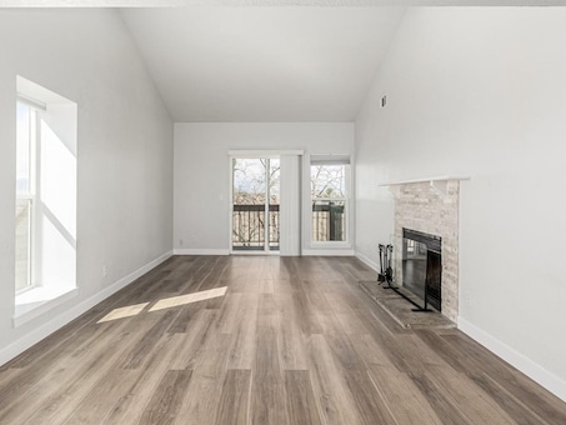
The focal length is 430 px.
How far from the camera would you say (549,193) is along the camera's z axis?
8.83 feet

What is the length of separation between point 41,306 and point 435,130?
156 inches

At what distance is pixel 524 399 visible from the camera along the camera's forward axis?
2573 mm

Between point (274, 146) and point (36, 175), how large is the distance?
5190 mm

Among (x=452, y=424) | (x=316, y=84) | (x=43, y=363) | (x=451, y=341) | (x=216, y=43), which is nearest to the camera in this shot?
(x=452, y=424)

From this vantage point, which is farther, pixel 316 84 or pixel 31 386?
pixel 316 84

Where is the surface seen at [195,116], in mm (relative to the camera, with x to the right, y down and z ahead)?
(-1706, -1861, 8128)

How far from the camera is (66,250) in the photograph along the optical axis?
3.93m

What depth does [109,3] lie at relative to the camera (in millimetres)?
2027

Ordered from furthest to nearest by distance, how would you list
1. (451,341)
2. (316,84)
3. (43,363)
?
(316,84)
(451,341)
(43,363)

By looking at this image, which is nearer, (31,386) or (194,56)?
(31,386)

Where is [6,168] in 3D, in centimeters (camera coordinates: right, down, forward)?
(-193, -31, 287)

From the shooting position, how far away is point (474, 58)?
3596 millimetres

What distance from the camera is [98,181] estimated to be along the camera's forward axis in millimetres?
4465

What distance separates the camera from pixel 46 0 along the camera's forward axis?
6.39 feet

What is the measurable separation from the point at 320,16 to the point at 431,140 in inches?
90.2

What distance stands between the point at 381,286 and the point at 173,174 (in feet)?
15.7

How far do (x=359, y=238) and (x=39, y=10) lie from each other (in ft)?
20.4

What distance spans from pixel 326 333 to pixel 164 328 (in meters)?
1.41

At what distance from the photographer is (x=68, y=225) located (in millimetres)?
3933

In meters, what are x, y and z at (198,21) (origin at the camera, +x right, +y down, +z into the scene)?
(-1.13, -2.54, 5.51)

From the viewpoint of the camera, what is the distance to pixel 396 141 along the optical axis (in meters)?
5.76
